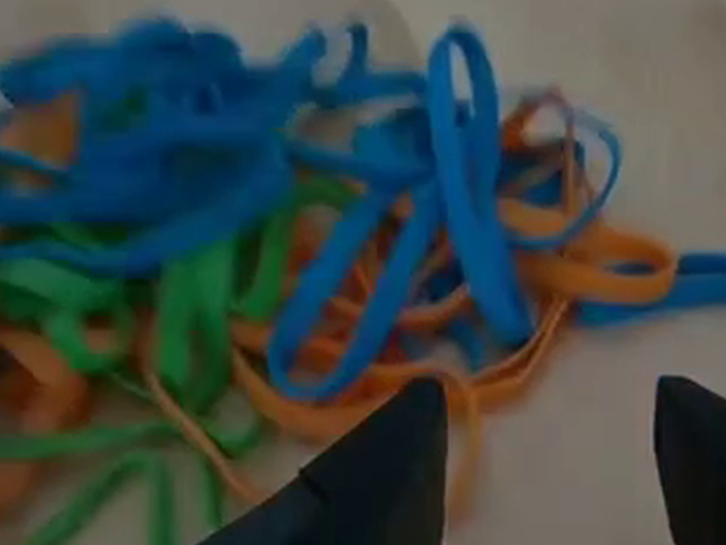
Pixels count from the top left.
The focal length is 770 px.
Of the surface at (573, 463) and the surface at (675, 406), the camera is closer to the surface at (675, 406).
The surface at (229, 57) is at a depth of 19.2 centimeters.
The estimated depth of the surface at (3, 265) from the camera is 16.7 centimeters.
